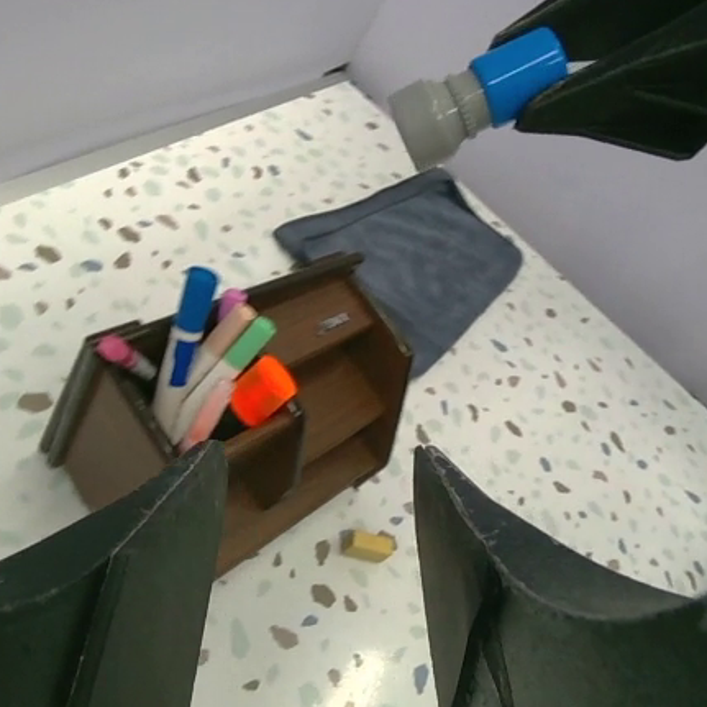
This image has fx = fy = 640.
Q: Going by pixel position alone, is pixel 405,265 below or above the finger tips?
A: Above
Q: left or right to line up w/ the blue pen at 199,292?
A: left
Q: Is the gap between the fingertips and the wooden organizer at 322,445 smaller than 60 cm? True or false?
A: True
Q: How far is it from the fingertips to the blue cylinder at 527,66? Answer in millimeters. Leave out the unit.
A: 170
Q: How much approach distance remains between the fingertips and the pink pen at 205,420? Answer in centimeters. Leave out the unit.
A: 9.1
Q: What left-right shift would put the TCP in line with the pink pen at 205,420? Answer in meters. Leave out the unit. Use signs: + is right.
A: -0.059
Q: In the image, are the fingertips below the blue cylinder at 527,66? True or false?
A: True
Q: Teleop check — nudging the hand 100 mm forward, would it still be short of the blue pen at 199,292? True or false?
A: True
